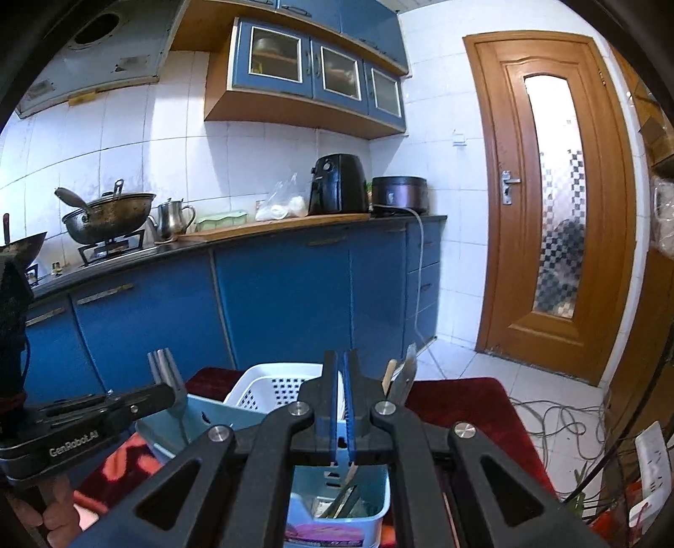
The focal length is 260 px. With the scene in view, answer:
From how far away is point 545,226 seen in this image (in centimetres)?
95.3

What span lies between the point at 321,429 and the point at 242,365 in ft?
2.264

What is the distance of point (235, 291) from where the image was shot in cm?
63.6

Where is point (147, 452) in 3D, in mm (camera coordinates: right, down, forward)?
(-269, 226, 236)

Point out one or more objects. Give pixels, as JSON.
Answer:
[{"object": "light-blue utensil caddy", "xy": [371, 485]}]

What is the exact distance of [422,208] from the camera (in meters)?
1.273

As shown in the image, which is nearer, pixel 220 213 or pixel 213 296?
pixel 213 296

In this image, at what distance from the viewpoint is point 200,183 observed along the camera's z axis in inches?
36.48

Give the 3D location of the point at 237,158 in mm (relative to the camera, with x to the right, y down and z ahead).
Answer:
(-461, -616, 1011)

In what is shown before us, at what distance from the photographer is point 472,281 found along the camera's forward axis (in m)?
1.343

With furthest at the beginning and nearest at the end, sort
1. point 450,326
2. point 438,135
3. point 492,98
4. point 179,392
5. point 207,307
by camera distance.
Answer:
1. point 450,326
2. point 438,135
3. point 492,98
4. point 207,307
5. point 179,392

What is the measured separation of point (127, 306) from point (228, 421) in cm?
46.9

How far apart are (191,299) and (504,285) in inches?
55.74

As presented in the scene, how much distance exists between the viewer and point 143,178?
744 mm

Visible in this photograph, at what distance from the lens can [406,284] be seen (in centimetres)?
120.9

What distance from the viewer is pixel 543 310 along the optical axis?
106.8cm

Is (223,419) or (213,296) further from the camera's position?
(213,296)

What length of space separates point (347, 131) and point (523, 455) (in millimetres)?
1631
